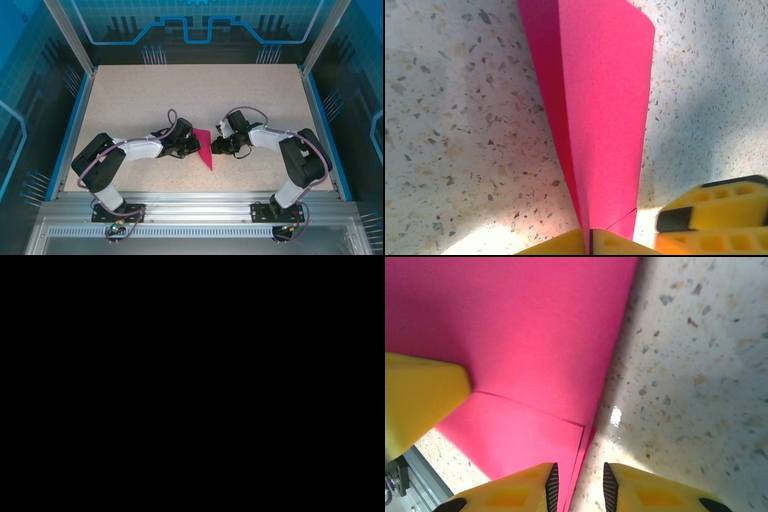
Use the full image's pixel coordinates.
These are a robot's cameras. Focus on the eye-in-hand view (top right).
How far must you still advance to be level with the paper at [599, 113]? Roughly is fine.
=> Roughly 5 cm.
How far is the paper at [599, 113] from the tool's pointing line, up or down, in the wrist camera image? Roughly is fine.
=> Up: 3 cm.
